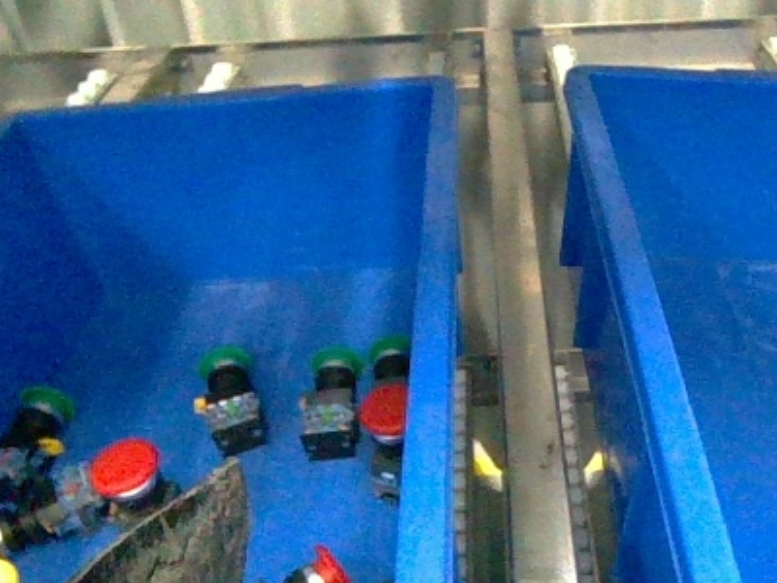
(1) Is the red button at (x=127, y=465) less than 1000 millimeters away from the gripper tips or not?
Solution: Yes.
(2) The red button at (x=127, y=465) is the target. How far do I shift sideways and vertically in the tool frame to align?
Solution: Left: 235 millimeters; down: 247 millimeters.
